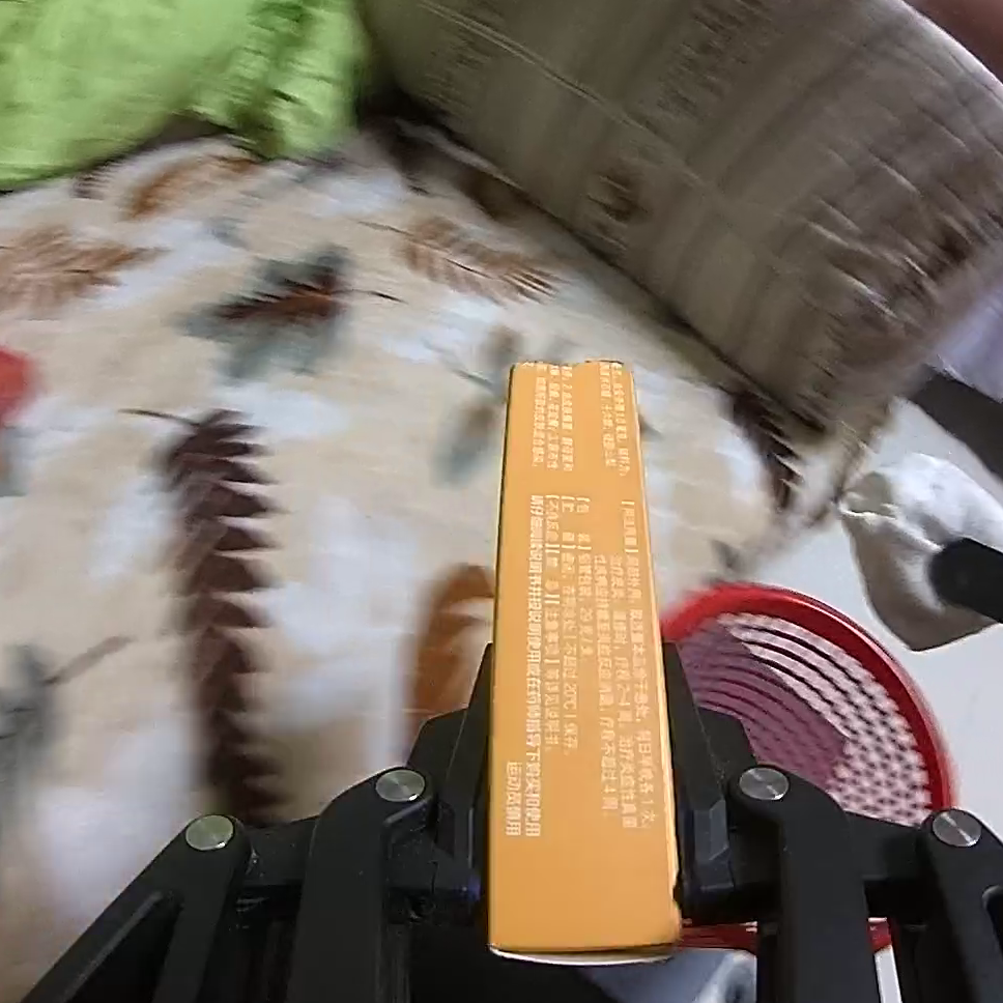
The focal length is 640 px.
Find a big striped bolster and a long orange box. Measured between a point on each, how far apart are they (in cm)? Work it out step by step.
Big striped bolster: at (710, 88), depth ≈ 42.3 cm
Long orange box: at (575, 596), depth ≈ 8.8 cm
Gap in the image plane ≈ 35.4 cm
Depth gap = 42.3 - 8.8 = 33.5 cm
Distance = sqrt(gap in the image plane^2 + depth gap^2) = sqrt(35.4^2 + 33.5^2) = 48.7 cm
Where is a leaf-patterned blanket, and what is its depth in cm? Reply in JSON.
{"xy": [119, 637], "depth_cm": 19.8}
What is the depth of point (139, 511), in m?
0.240
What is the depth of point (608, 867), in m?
0.067
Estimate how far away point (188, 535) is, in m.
0.242
